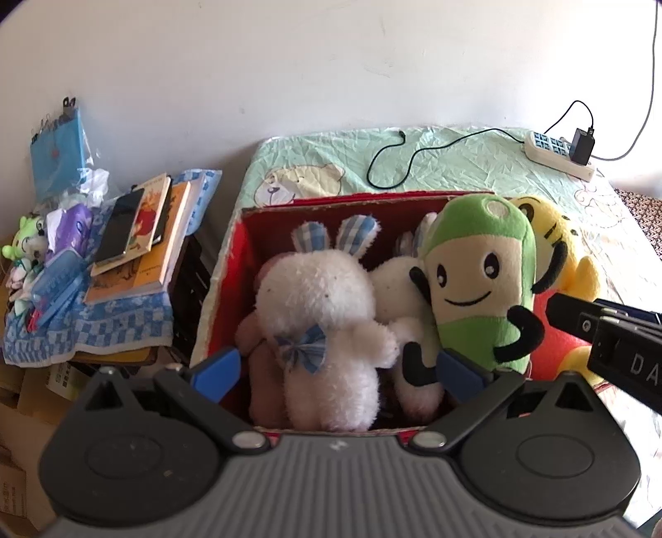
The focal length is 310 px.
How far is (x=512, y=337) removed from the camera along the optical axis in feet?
0.529

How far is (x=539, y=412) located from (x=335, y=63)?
64.1 centimetres

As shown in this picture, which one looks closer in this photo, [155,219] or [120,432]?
[120,432]

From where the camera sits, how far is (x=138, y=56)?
0.414 meters

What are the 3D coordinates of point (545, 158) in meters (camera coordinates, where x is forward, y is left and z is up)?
(0.510, -0.426, 0.251)

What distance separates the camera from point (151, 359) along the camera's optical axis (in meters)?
0.360

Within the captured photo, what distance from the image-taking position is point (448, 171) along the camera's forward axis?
1.691ft

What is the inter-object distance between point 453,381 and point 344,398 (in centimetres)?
6.9

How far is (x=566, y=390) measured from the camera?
0.244 ft

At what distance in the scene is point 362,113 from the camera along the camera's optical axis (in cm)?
59.7

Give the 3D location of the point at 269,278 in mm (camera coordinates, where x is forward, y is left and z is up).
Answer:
(191, 46, 0)

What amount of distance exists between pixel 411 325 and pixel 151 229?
17.74 inches

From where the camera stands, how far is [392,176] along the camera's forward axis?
0.511m

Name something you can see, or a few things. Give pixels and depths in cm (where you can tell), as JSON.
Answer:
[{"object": "black cable", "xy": [411, 161]}, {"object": "red box", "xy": [232, 265], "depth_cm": 24.5}, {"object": "white rabbit", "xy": [319, 306], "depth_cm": 17.7}, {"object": "green plush", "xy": [480, 282], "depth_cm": 16.9}, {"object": "power strip", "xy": [555, 153], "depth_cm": 49.7}, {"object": "yellow tiger", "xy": [572, 275], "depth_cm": 18.4}]

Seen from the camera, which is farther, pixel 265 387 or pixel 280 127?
pixel 280 127

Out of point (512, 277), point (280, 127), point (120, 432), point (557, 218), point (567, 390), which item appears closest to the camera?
point (120, 432)

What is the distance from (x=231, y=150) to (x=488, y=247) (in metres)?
0.650

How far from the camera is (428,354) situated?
189 mm
